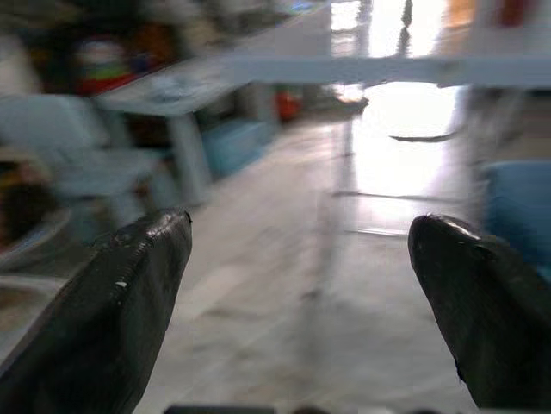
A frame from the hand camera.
The range offset of point (348, 397) beyond point (461, 356) is 74.6cm.
The estimated depth of point (291, 354) from the camera is 90.4cm.
The estimated depth of point (435, 298) from the camera is 9.1cm.
